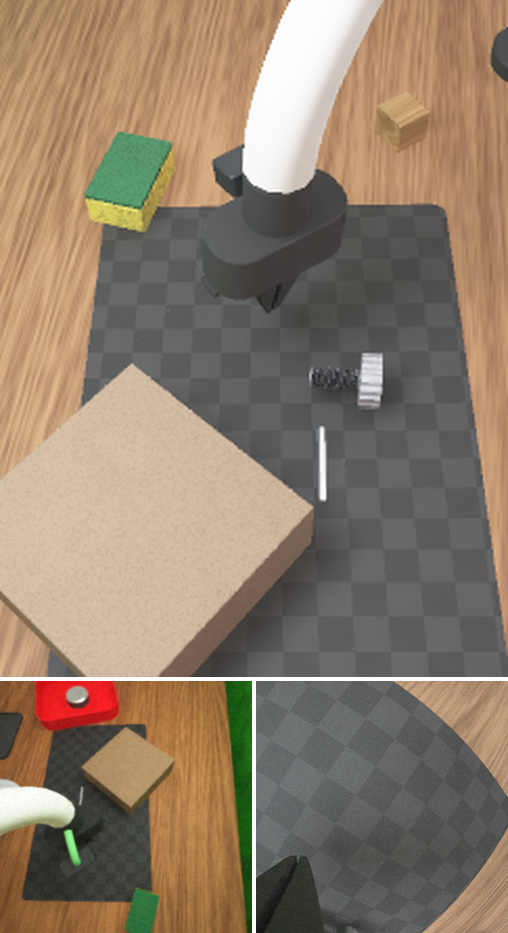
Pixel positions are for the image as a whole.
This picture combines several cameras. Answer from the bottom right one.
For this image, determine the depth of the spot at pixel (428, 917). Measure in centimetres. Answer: 17.7 cm
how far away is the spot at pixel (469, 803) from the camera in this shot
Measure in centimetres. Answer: 15.7 cm
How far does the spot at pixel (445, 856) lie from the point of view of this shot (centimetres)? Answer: 16.2 cm
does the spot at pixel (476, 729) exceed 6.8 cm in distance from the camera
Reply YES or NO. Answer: YES
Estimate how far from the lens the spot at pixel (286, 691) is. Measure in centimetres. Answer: 10.5 cm
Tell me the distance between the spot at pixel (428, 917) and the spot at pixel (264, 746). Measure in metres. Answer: 0.237 m
